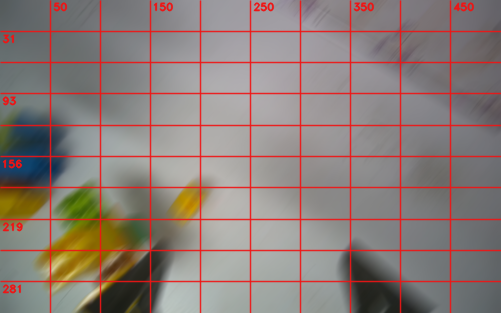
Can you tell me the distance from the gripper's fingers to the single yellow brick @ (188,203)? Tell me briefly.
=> Looks like 154 mm.
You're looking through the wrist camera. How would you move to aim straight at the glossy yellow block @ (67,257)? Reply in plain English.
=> 148 mm to the left and 43 mm down to line up with the glossy yellow block @ (67,257).
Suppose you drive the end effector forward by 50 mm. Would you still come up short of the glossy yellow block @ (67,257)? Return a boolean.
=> False
